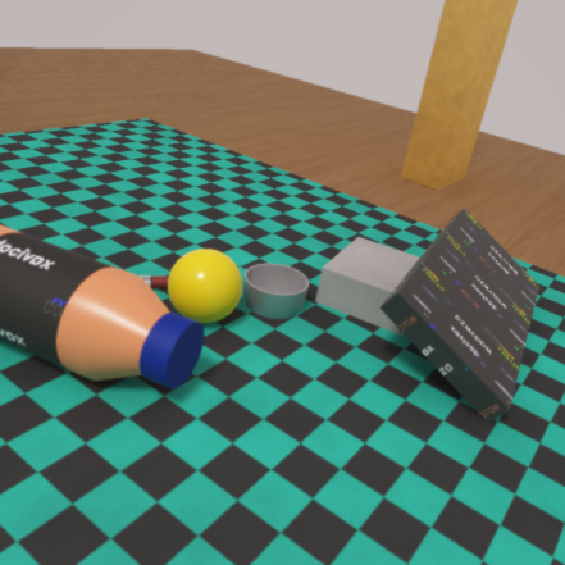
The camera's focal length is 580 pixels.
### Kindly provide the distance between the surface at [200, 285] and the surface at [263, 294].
43 mm.

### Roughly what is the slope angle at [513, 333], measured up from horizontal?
31 deg.

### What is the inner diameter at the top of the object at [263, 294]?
36 mm.

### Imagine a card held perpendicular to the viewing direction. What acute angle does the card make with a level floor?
62 deg.

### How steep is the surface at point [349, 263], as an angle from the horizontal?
0 deg.

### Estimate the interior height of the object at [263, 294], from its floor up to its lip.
15 mm.

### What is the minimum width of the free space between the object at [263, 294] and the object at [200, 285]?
7 mm.

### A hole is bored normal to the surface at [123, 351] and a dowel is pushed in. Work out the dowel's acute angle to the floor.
10 deg.

